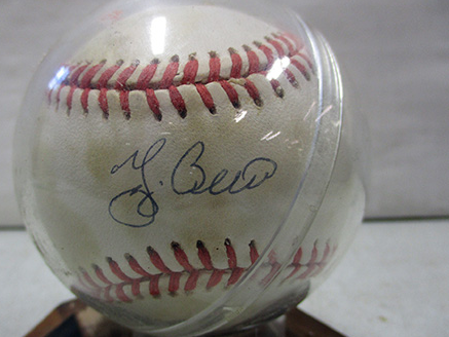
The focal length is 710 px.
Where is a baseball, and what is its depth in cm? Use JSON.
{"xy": [185, 167], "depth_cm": 14.8}
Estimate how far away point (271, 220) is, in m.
0.152
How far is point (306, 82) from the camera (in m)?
0.157
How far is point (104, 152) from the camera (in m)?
0.151
